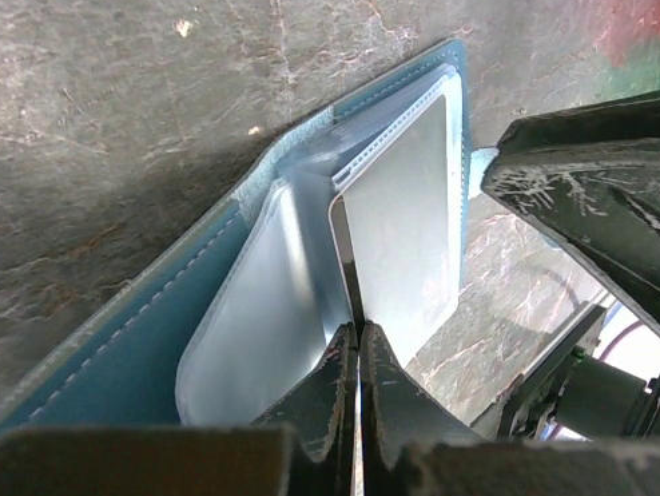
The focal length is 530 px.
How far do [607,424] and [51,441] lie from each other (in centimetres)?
42.4

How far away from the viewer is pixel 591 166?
0.138 m

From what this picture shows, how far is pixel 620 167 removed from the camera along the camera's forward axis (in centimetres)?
13.4

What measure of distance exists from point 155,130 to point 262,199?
0.028 meters

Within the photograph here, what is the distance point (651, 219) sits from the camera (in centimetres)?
13.7

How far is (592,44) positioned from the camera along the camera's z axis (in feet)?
0.825

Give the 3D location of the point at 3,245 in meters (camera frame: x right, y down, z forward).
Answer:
(-0.053, 0.000, 0.088)

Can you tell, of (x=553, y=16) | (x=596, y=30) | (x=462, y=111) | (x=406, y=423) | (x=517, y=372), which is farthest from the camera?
(x=517, y=372)

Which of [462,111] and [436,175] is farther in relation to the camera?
[462,111]

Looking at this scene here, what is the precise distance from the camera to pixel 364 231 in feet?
0.432

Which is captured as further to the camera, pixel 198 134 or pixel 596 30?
pixel 596 30

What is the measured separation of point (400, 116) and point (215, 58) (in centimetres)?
4.8

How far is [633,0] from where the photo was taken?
0.901ft

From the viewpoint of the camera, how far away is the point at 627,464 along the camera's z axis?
0.031 meters

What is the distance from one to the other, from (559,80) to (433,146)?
12.3cm

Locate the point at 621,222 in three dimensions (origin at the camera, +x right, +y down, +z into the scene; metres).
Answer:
(0.083, -0.007, 0.144)

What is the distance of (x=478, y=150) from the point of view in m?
0.197

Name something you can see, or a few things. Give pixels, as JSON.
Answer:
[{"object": "clear pocket", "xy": [254, 312]}]
